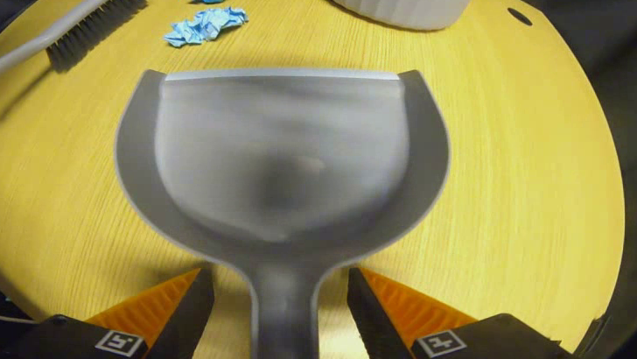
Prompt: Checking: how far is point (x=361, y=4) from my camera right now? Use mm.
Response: 223 millimeters

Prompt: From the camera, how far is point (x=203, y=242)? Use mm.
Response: 139 millimeters

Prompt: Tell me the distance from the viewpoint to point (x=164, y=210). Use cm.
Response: 14 centimeters

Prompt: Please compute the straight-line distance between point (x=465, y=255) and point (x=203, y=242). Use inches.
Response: 7 inches

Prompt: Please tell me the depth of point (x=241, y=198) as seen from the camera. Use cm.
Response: 17 centimeters

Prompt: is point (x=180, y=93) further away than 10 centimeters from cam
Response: yes

